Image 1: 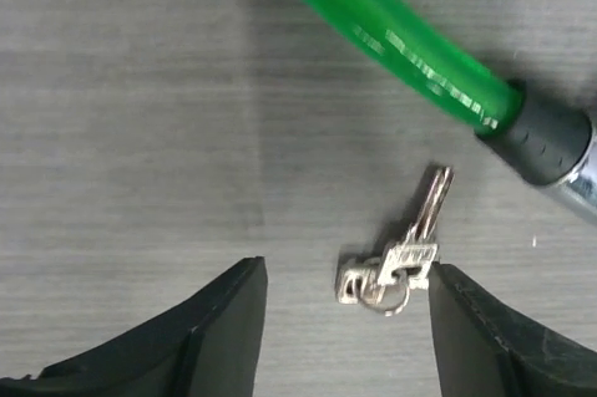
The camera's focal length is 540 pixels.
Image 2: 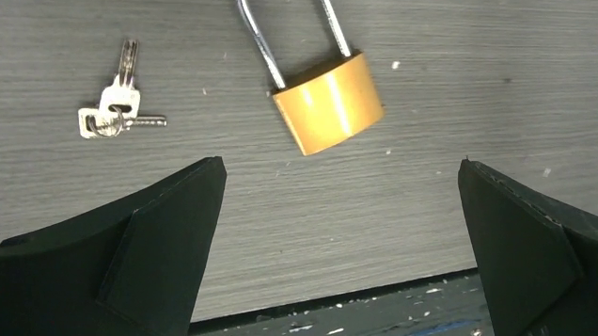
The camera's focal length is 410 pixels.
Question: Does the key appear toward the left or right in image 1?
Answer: right

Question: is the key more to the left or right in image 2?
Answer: left

